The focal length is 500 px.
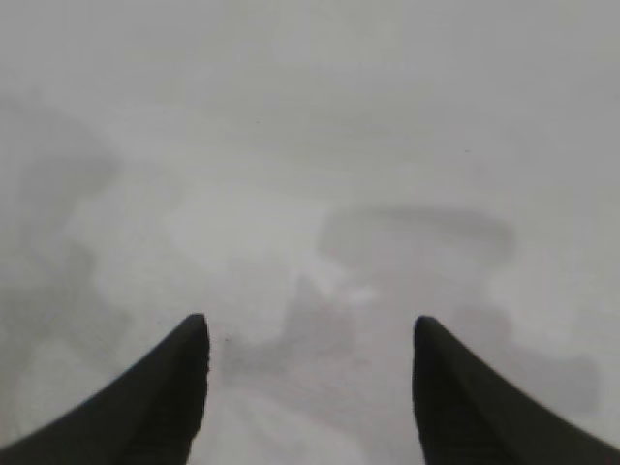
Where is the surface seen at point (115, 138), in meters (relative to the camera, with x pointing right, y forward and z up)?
(-0.115, 0.293, 0.049)

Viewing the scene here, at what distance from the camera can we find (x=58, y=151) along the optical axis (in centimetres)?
30.0

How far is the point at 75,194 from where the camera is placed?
0.293 m

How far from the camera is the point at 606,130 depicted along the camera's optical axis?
233 mm

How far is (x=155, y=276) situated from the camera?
0.896 feet

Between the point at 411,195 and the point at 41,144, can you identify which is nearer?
the point at 411,195

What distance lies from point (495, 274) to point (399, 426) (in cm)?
8.4

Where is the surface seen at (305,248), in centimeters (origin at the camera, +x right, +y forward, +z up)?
(-0.4, 25.6, -1.4)

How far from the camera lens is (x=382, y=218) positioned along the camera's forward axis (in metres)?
0.250

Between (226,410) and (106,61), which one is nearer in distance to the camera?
(226,410)

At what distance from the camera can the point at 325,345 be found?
246 millimetres

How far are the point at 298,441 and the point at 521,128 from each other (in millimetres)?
186

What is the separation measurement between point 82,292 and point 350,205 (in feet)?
0.519

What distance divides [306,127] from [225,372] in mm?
135

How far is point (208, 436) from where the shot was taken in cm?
25.2

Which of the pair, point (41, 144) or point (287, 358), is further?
point (41, 144)

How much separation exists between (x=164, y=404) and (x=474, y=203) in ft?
0.621

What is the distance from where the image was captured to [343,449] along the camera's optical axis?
237mm

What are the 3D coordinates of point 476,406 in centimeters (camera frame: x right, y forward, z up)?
(2.7, 8.2, -3.0)

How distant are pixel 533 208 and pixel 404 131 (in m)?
0.072

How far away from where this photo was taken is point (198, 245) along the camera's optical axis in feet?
0.887
